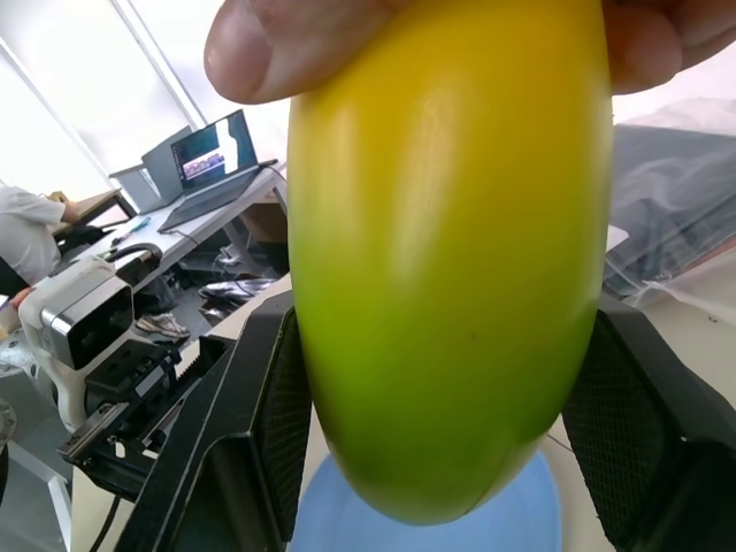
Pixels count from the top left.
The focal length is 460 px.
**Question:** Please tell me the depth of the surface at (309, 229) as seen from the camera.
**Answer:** about 65 millimeters

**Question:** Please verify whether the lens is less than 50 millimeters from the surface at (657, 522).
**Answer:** no

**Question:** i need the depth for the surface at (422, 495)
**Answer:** about 71 millimeters

